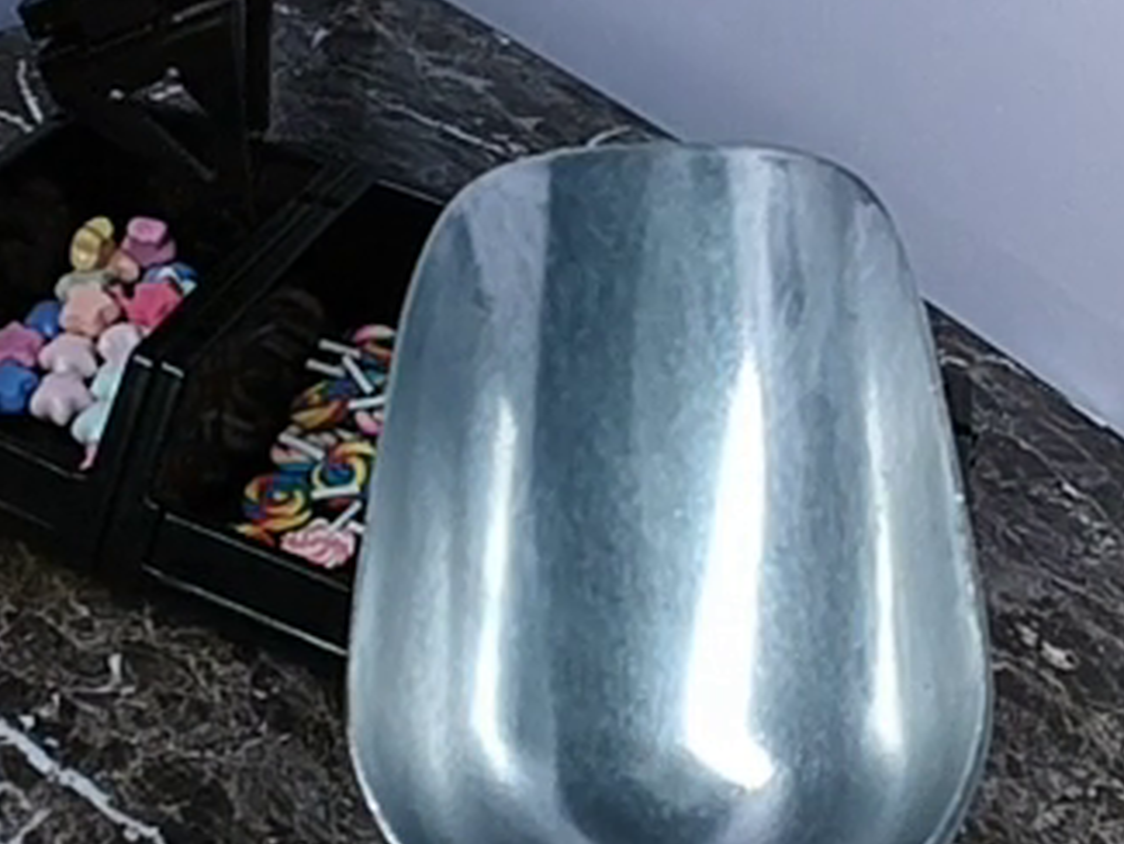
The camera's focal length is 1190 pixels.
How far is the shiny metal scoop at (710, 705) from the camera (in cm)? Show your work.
True size: about 5.8 cm
Edge pixels: (351, 705), (987, 705)
Size in pixels = 987 - 351 = 636 px
Distance = focal length * true size / size in pixels = 1190 * 5.8 / 636 = 10.9 cm
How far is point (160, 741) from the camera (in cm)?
31.5
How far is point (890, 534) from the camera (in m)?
0.120
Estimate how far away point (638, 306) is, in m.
0.135
